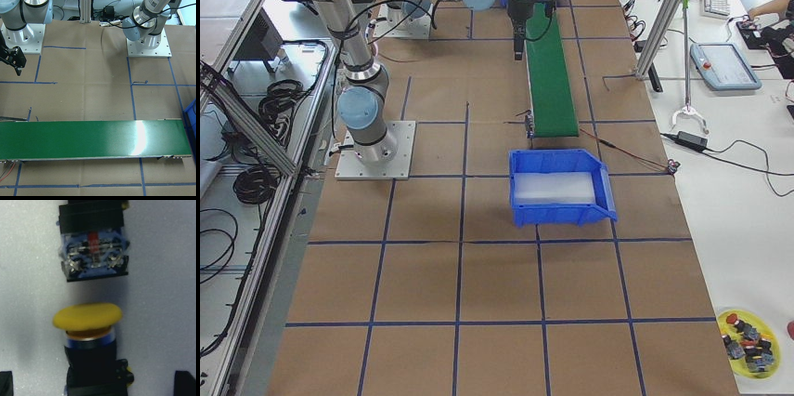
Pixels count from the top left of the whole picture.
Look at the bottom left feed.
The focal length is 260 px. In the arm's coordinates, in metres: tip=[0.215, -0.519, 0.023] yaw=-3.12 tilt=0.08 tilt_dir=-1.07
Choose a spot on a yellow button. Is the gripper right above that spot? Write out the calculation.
Yellow button: pixel (88, 317)
Spot straight below the gripper: (96, 376)
Offset right in the picture ≈ -0.004 m
Offset up in the picture ≈ 0.039 m
Picture right, in the arm's axes = (cos(yaw), sin(yaw)) = (cos(-3.12), sin(-3.12)) = (-1.000, -0.022)
Picture up, in the arm's axes = (-sin(yaw), cos(yaw)) = (0.022, -1.000)
Move = offset right × picture right + offset up × picture up = -0.004 × (-1.000, -0.022) + 0.039 × (0.022, -1.000) = (0.005, -0.039) m
Goal = tip + move = (0.215, -0.519) + (0.005, -0.039) = (0.220, -0.558) m
Distance to move = √(0.005² + (-0.039)²) = 0.039 m
Lined up (within 0.02 m)? 0.039 ≥ 0.02, so no
